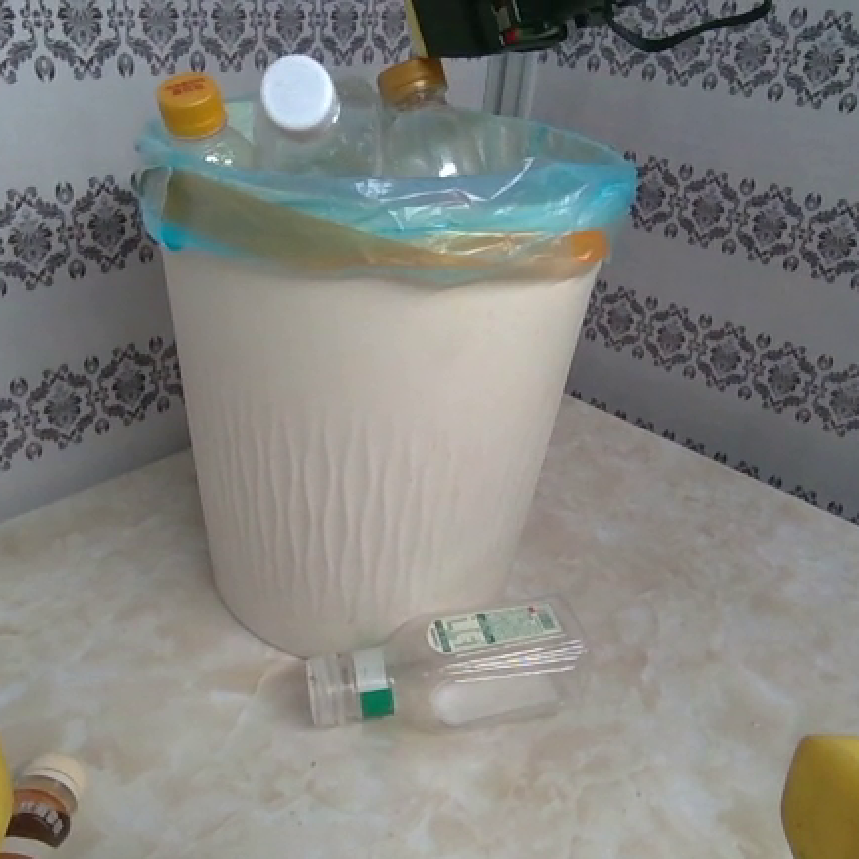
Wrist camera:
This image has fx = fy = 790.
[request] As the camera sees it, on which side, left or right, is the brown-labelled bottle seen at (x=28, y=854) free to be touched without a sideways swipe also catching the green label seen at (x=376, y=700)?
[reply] left
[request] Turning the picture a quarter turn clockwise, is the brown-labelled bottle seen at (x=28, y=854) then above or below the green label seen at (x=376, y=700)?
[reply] above
